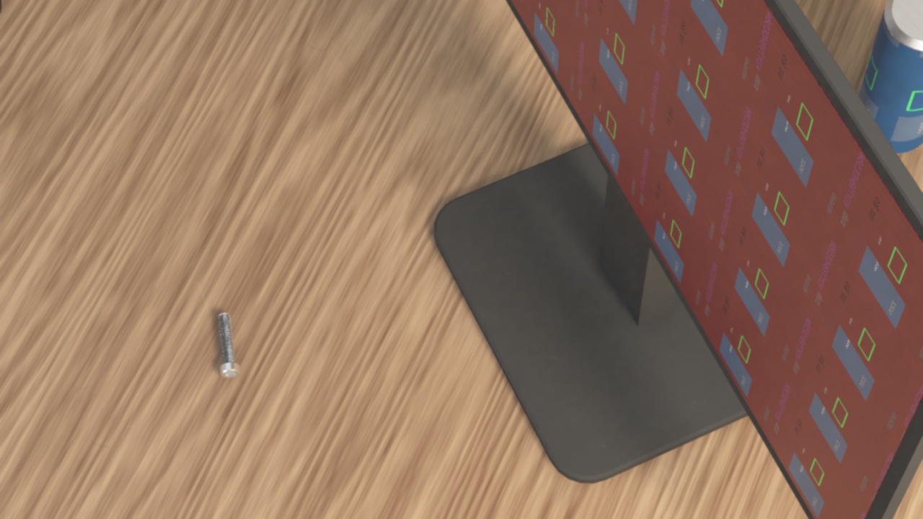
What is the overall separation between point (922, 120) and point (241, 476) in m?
0.501

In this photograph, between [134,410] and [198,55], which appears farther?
[198,55]

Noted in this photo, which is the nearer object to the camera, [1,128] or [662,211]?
[662,211]

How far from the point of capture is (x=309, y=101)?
1.412 meters

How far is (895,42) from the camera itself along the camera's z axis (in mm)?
1280

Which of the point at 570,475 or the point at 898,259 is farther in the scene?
the point at 570,475

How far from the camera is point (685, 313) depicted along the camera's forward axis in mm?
1323

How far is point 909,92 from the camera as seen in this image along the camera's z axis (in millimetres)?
1315

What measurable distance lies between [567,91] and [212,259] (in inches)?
11.23

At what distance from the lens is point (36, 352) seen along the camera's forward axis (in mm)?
1326

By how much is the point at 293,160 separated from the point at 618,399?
0.281 meters

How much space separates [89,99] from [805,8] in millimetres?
504

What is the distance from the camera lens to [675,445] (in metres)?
1.284

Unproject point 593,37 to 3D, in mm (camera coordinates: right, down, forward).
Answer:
(73, -122, 1127)

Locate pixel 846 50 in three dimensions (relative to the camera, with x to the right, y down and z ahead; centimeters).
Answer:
(26.8, -14.6, 142.7)

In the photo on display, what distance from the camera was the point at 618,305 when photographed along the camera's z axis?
4.351 feet

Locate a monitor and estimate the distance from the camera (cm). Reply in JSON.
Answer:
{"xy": [735, 236], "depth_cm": 103.5}

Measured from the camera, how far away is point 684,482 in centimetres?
128.0
